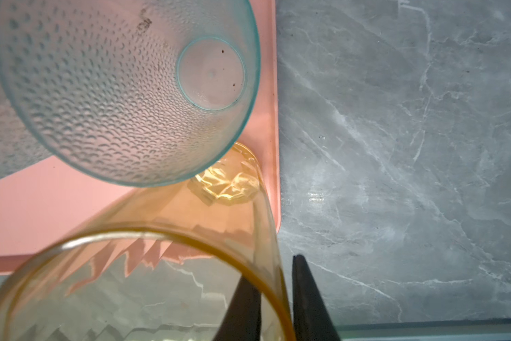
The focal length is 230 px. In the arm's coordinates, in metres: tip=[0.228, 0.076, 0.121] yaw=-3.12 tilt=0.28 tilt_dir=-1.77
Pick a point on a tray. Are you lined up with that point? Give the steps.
Tray: pixel (27, 208)
Going straight down, the gripper lands at: (282, 269)
Gap right in the image ≈ -0.209 m
Gap up in the image ≈ -0.025 m, ignoring height (the point only appears above the landing spot because of the viewpoint)
Image right, in the arm's axes = (cos(yaw), sin(yaw)) = (cos(-3.12), sin(-3.12)) = (-1.000, -0.022)
Image up, in the arm's axes = (-sin(yaw), cos(yaw)) = (0.022, -1.000)
Move = gap right × image right + gap up × image up = -0.209 × (-1.000, -0.022) + (-0.025) × (0.022, -1.000) = (0.208, 0.030) m
Goal = tip + move = (0.228, 0.076) + (0.208, 0.030) = (0.436, 0.106) m
Distance to move = √(0.208² + 0.030²) = 0.210 m
Lined up (within 0.02 m)? 0.210 ≥ 0.02, so no
